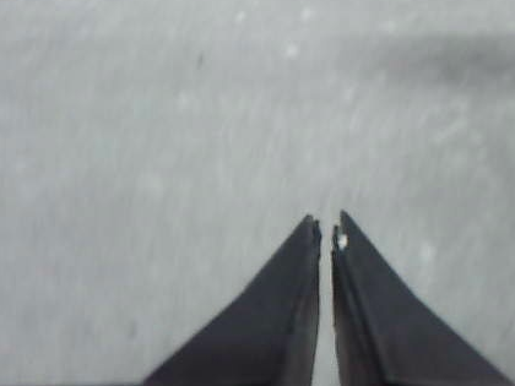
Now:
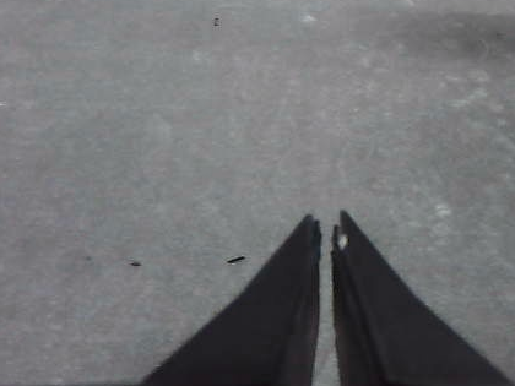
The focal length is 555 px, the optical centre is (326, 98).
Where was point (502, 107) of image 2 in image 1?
[482, 137]
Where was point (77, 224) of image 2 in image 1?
[76, 293]
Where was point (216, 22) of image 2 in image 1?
[200, 61]
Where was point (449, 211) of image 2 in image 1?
[433, 253]
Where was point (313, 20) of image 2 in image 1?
[296, 52]
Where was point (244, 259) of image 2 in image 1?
hidden
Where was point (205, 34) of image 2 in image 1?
[190, 75]
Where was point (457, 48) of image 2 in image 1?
[438, 74]
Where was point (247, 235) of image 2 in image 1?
hidden
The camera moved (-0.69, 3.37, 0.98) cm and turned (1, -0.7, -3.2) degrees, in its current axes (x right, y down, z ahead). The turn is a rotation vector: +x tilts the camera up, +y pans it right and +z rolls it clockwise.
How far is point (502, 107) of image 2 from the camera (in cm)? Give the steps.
In image 1: (482, 137)
Lens distortion: small
With the camera's turn undone = (482, 137) rotated by (-1, 0.7, 3.2) degrees = (487, 156)
Disparity in y = 156 − 107 = 49 px
Pixels from centre = 156 − 98 = 58 px
Depth = (focal length × move down − pixels from centre × move ahead) ÷ disparity = (555 × 3.37 − 58 × 0.98) ÷ 49 = (1870.35 − 56.84) ÷ 49 = 1813.51 ÷ 49 = 37.0 cm
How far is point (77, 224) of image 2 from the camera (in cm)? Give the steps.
In image 1: (76, 293)
Lens distortion: small
With the camera's turn undone = (76, 293) rotated by (-1, 0.7, 3.2) degrees = (72, 289)
Disparity in y = 289 − 224 = 65 px
Pixels from centre = 289 − 98 = 191 px
Depth = (focal length × move down − pixels from centre × move ahead) ÷ disparity = (555 × 3.37 − 191 × 0.98) ÷ 65 = (1870.35 − 187.18) ÷ 65 = 1683.17 ÷ 65 = 25.9 cm
